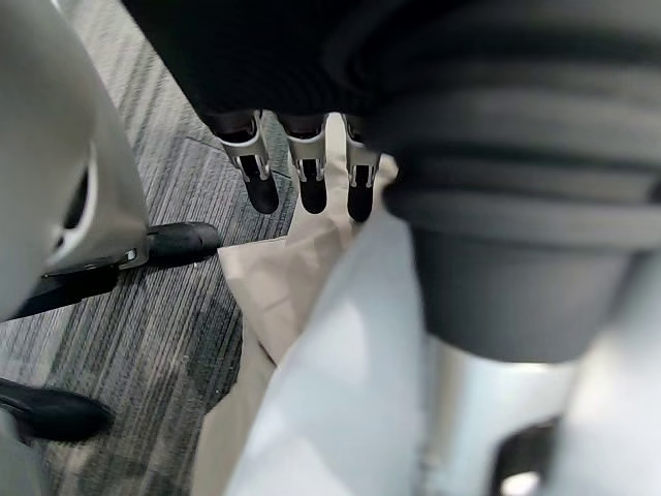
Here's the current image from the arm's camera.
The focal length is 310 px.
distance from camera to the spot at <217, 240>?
approximately 53.3 cm

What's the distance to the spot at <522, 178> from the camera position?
approximately 5.2 cm

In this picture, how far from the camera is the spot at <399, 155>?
approximately 6.1 cm

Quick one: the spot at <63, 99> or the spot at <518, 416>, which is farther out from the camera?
the spot at <63, 99>

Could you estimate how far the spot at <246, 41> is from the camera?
approximately 6.2 cm

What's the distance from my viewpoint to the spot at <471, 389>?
approximately 6.4 cm

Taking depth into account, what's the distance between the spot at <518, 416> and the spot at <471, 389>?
approximately 1.1 cm

